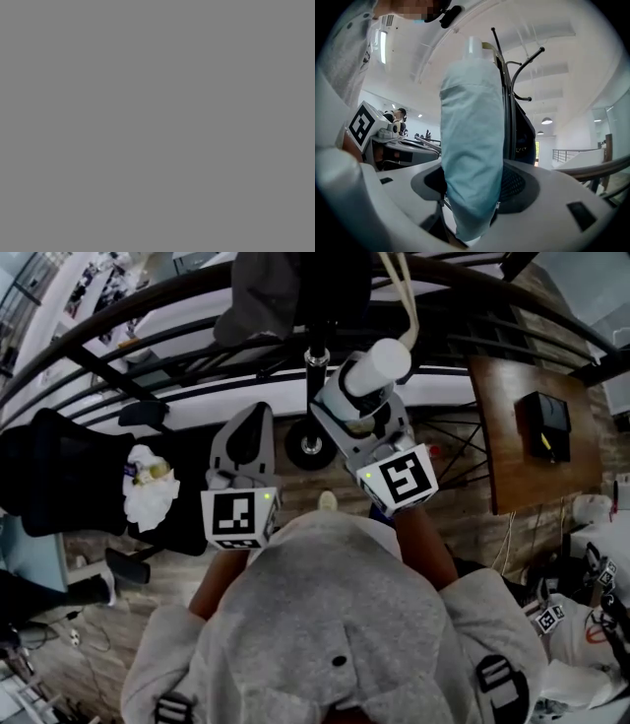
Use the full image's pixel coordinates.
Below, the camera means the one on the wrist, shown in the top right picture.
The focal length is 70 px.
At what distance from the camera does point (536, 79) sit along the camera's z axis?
223.3 centimetres

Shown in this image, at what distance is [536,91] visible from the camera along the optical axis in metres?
2.72

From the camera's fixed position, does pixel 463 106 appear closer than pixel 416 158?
Yes

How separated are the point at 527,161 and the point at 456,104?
0.24 m

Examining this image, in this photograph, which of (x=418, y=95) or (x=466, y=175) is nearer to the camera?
(x=466, y=175)

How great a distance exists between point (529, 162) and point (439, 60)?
10.763 feet

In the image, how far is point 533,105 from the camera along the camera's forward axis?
3.53 metres

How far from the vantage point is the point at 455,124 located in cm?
7.1

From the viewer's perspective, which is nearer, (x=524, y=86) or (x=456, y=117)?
(x=456, y=117)

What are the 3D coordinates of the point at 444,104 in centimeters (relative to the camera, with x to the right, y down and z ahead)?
(-3.3, -2.3, 7.9)

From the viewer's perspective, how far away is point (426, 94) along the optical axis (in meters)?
3.60

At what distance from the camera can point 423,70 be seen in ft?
7.37

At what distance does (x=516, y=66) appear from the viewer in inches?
82.24

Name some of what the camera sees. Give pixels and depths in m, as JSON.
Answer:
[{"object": "black coat stand", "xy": [509, 98], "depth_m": 0.235}, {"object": "umbrella", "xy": [473, 147], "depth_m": 0.069}]

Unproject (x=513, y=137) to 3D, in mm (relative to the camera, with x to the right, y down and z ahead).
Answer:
(114, 37, 198)

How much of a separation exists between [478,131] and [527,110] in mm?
5239

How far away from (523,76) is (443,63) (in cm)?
309.8

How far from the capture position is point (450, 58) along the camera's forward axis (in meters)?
1.99
